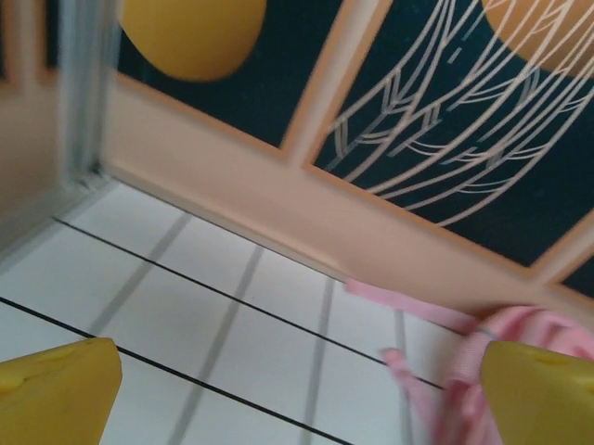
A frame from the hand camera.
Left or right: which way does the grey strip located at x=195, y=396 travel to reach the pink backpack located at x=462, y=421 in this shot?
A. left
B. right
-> B
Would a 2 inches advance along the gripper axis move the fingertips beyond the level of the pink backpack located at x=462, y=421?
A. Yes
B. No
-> B
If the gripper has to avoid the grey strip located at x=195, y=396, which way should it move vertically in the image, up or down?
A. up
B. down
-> A
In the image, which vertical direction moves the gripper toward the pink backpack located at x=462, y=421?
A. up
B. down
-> B
